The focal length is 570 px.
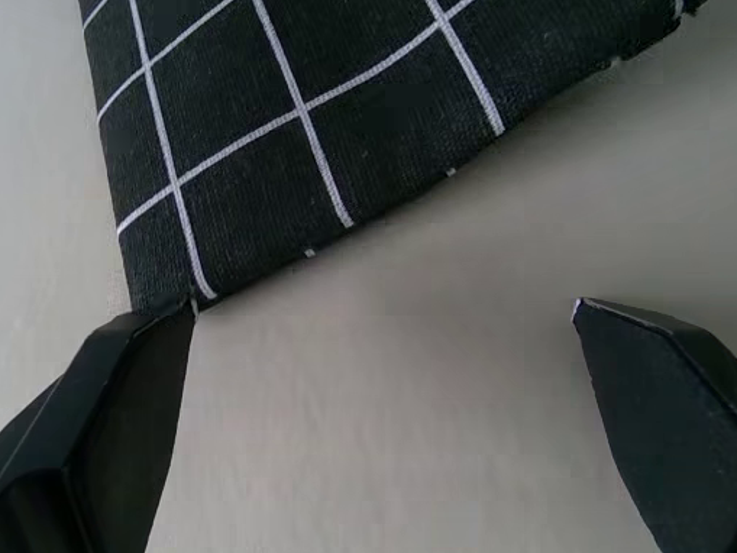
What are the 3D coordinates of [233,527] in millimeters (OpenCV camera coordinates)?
(-28, 53, 114)

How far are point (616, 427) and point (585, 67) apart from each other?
0.206ft

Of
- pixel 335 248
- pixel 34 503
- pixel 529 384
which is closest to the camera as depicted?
pixel 34 503

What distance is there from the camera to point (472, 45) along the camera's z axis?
0.11m

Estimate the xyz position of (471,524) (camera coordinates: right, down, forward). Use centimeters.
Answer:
(1.8, 4.4, 10.0)

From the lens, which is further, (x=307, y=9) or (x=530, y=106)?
(x=307, y=9)

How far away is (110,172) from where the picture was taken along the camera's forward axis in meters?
0.14

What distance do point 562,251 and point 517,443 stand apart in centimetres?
3.6

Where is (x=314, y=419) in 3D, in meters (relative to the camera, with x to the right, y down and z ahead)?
(-0.011, 0.030, 0.116)

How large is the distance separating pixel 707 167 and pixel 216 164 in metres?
0.10

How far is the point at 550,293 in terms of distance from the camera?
10.6 cm

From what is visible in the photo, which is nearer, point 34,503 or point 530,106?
point 34,503

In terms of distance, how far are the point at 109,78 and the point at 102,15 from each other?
0.080 ft

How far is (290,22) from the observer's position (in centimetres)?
13.0

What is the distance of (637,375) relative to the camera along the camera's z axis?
81 millimetres

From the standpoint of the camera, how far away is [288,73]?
0.13 meters

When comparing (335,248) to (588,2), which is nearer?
(588,2)

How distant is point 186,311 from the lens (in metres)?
0.10

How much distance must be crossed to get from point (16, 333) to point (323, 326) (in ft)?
0.31

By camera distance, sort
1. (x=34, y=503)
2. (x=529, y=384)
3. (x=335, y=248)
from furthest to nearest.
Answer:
(x=335, y=248) → (x=529, y=384) → (x=34, y=503)

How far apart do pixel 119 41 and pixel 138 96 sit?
23 millimetres

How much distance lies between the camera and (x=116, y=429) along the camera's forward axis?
65 millimetres

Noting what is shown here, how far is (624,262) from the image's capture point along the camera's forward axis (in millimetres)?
103
